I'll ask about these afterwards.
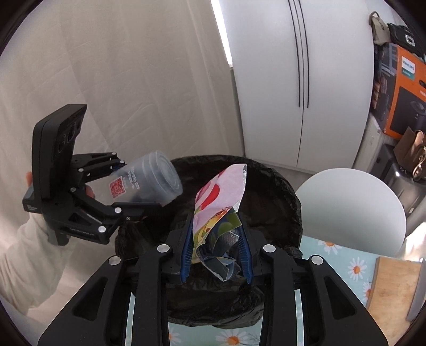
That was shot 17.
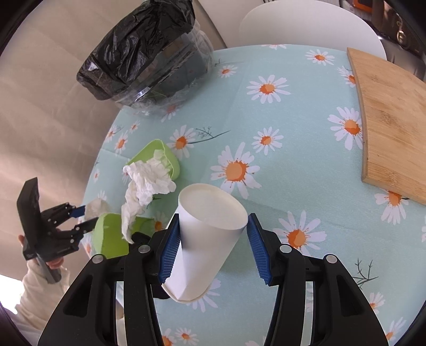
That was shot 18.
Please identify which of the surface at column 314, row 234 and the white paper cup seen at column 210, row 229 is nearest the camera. The white paper cup seen at column 210, row 229
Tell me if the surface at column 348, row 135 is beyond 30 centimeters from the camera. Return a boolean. False
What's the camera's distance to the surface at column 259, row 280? Roughly 14.1 centimeters
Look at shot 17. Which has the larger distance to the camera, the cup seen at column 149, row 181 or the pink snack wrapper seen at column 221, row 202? The cup
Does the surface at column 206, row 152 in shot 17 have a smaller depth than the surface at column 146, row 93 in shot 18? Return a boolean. False
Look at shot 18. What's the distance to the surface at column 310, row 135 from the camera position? Roughly 16.2 centimeters
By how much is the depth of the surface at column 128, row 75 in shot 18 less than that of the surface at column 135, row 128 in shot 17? 36.8 centimeters
